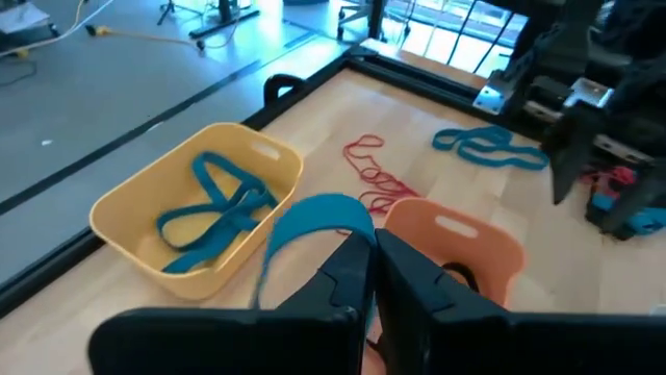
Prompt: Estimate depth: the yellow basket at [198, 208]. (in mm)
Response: 418 mm

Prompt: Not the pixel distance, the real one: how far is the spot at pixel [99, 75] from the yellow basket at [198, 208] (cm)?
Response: 233.2 cm

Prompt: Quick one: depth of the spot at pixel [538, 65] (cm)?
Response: 53.9 cm

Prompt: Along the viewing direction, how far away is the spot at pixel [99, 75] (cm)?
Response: 215.3 cm

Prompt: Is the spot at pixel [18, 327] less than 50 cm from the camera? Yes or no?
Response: yes

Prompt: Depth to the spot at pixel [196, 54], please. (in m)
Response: 2.470 m

